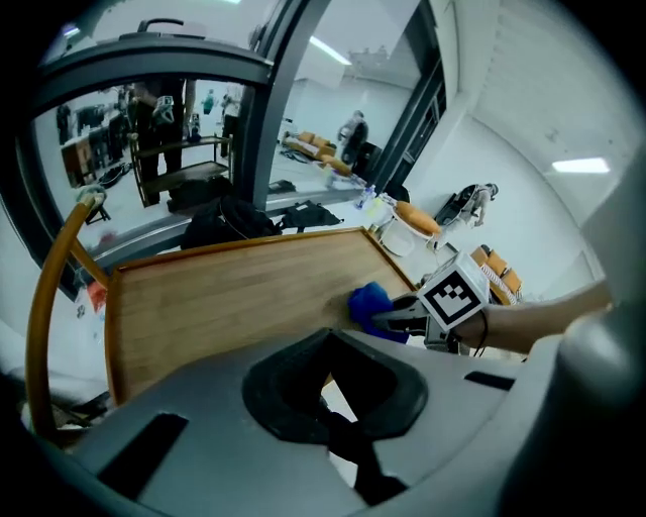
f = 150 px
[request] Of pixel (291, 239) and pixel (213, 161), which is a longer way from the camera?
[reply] Out of pixel (291, 239) and pixel (213, 161), the one further from the camera is pixel (213, 161).
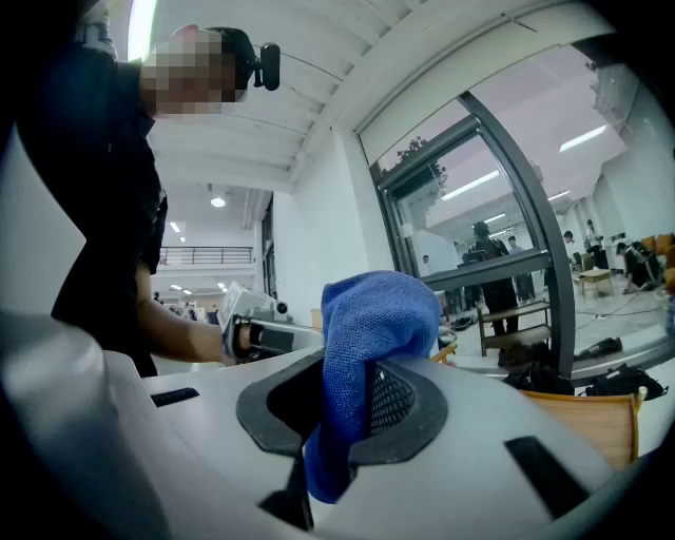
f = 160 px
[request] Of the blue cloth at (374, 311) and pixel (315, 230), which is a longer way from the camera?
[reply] Out of the blue cloth at (374, 311) and pixel (315, 230), the one further from the camera is pixel (315, 230).
